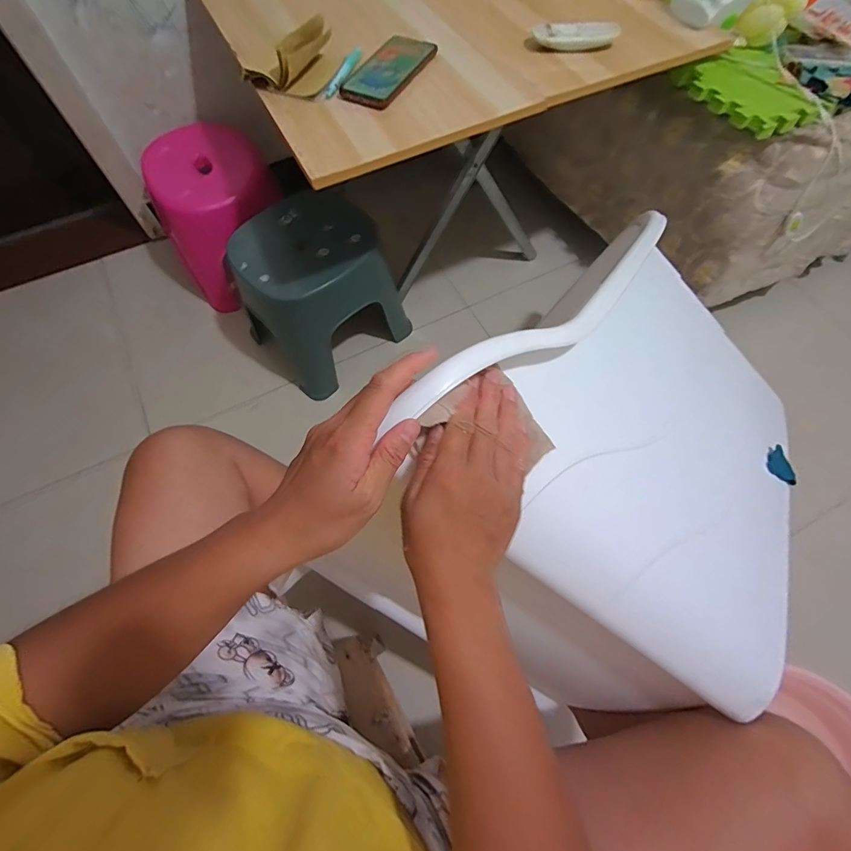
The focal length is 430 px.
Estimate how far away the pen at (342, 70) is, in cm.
60.9
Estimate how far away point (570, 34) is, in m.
0.613
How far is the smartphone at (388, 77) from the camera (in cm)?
61.1
